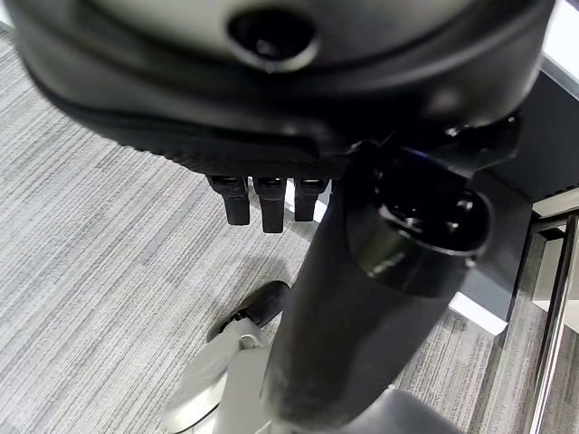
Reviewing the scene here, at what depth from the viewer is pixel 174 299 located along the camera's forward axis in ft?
1.898

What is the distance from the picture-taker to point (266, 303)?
567mm

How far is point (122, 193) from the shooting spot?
601 mm

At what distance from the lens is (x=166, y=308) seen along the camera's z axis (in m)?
0.571

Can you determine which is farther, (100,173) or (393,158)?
(100,173)

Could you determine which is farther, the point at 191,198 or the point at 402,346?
the point at 191,198

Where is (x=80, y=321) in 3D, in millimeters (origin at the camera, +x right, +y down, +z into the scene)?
(-429, 182, 530)

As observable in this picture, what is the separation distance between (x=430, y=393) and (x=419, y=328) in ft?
2.468

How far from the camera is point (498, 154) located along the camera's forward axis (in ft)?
0.213

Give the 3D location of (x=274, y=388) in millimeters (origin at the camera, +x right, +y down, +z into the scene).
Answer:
(-11, 62, 106)

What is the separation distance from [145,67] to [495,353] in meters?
0.942

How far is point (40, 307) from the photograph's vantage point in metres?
0.519

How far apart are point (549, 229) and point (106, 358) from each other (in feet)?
3.789

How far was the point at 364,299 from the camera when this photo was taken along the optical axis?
2.82 inches

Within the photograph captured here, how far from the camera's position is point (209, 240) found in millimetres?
624

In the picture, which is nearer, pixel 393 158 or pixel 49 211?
pixel 393 158

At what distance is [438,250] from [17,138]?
835 mm
